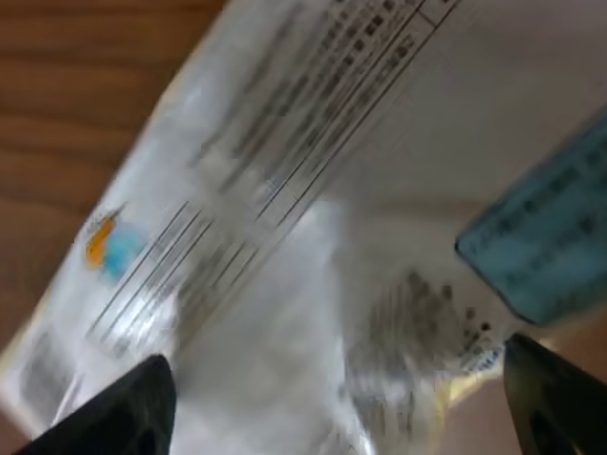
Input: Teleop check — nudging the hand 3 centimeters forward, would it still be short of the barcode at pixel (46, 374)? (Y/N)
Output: Y
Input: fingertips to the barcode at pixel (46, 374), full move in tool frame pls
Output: 11.0 centimeters left / 5.3 centimeters down / 5.7 centimeters forward
